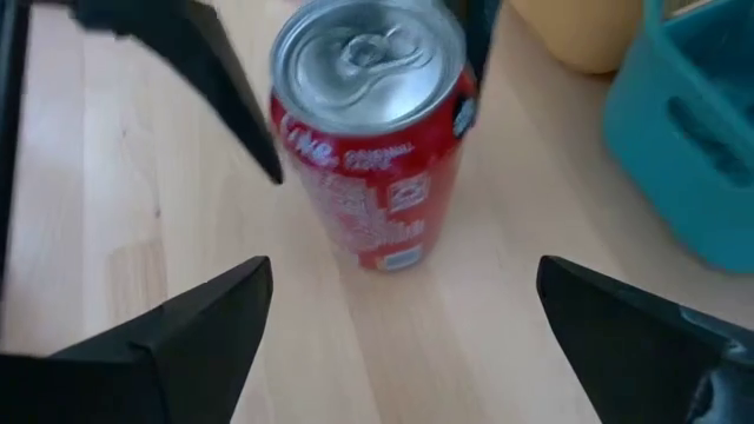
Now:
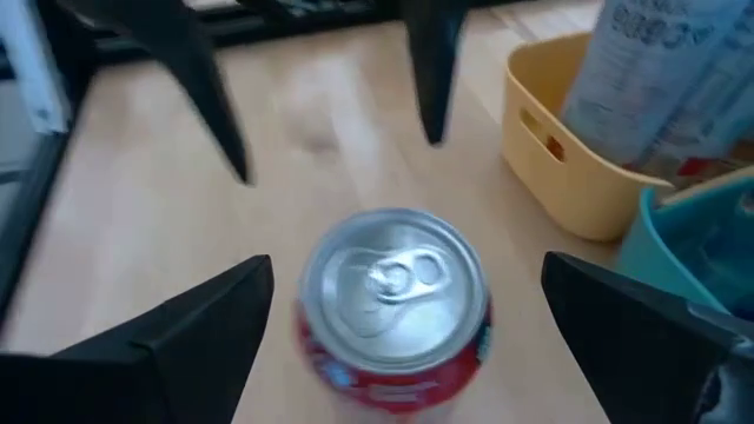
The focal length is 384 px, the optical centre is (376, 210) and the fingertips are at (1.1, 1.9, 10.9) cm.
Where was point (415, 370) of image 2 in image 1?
[390, 129]
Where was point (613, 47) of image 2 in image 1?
out of view
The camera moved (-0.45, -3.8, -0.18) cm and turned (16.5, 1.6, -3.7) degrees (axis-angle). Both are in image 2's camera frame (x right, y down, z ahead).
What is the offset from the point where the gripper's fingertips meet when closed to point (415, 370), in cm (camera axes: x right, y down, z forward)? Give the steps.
Same point in image 1: (390, 129)
Lens distortion: small
Corrected for the turn = (390, 129) rotated by (-16.5, -1.6, 3.7) degrees = (381, 241)
Disparity in y = 241 - 370 = -129 px
Pixels from centre = 241 - 210 = 31 px
Depth = (focal length · move down - pixels from centre · move ahead) / disparity = (384 · (-3.8) - 31 · (-0.18)) / (-129) = (-1459.2 - (-5.58)) / (-129) = -1453.62 / (-129) = 11.3 cm
Right of the camera = (x - centre x) · depth / focal length = (415 - 376) · 11.3 / 384 = 1.1 cm
Down from the camera = (y - centre y) · depth / focal length = (370 - 210) · 11.3 / 384 = 4.7 cm
Offset = (right, down, depth) - fingertips = (1.1, 4.7, 11.3) - (1.1, 1.9, 10.9) = (0.0, 2.8, 0.4) cm
Would closing now pinch that exact spot? no
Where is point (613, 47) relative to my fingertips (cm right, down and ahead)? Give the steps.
Same point in image 1: out of view, so can't triangulate
Depth ≈ 19.5 cm
Right of the camera ≈ 12.2 cm
Down from the camera ≈ -8.4 cm
Offset = (right, down, depth) - fingertips = (12.2, -8.4, 19.5) - (1.1, 1.9, 10.9) = (11.1, -10.3, 8.6) cm
Would closing now pinch that exact spot? no
